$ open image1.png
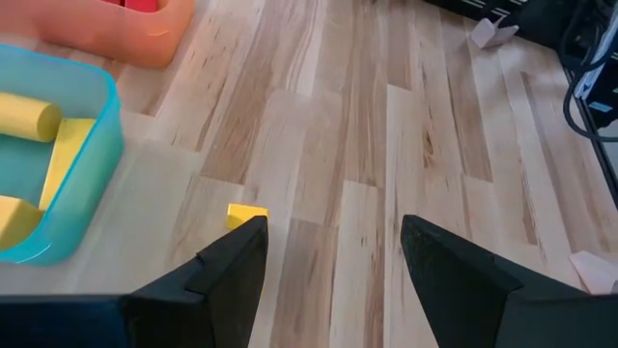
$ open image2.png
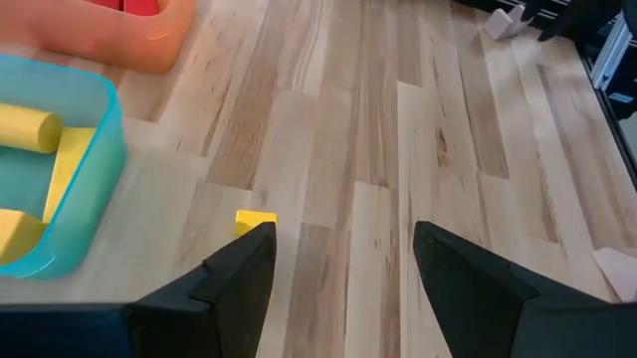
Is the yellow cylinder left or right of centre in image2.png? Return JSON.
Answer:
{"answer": "left"}
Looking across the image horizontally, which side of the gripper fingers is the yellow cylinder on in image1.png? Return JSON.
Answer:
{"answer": "left"}
